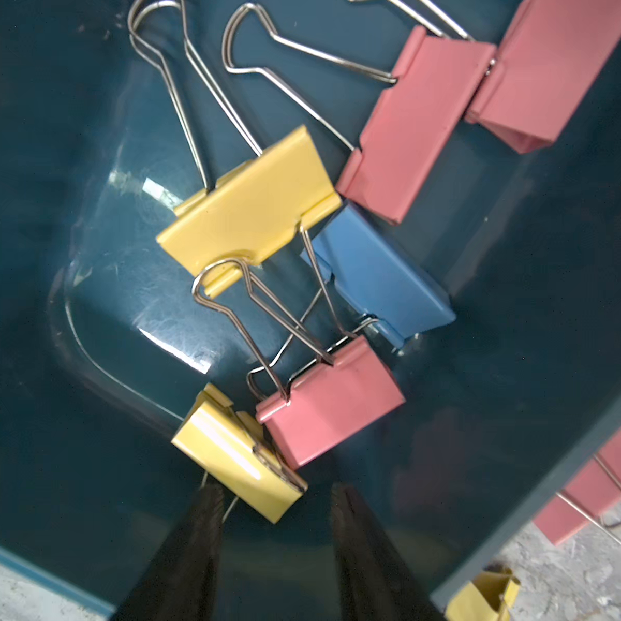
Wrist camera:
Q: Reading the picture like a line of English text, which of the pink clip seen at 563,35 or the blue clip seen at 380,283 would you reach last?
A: The pink clip.
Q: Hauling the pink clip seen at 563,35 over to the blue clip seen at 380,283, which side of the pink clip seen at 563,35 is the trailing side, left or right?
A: Right.
